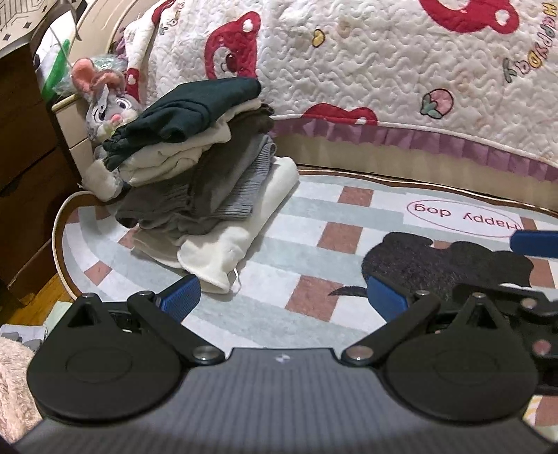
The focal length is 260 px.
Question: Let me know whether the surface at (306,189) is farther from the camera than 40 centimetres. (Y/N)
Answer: Y

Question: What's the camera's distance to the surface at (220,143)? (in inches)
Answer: 16.0 inches

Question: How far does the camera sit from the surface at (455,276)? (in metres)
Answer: 0.348 metres

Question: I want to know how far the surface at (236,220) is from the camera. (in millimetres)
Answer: 438 millimetres

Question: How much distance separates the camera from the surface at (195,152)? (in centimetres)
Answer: 37.3 centimetres

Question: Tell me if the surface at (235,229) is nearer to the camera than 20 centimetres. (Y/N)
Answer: N

